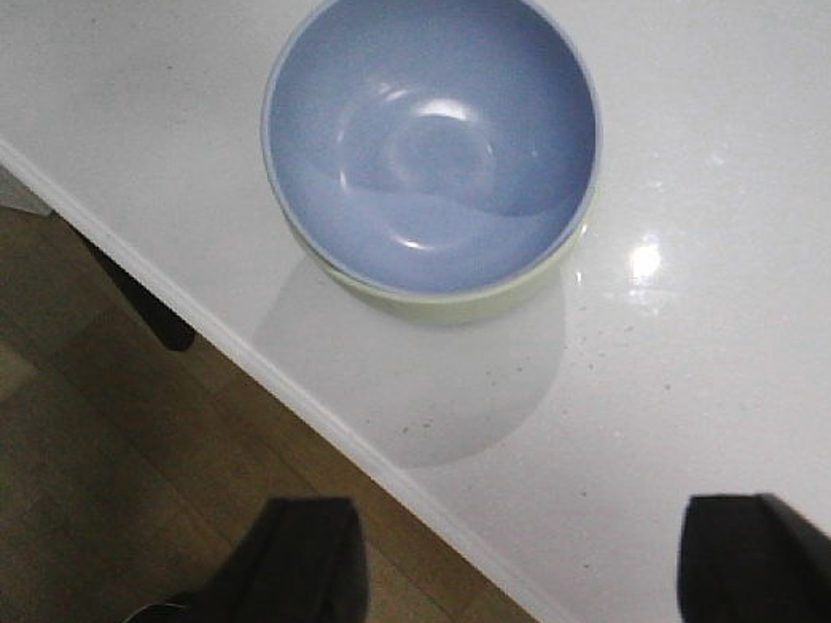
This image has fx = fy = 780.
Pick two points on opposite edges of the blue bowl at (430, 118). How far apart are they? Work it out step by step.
Real span ≈ 13.3 cm
Opposite edges: (263, 141), (597, 141)
Span in the image = 597 - 263 = 334 px
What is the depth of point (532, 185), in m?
0.357
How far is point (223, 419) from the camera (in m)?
1.130
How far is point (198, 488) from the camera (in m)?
1.085
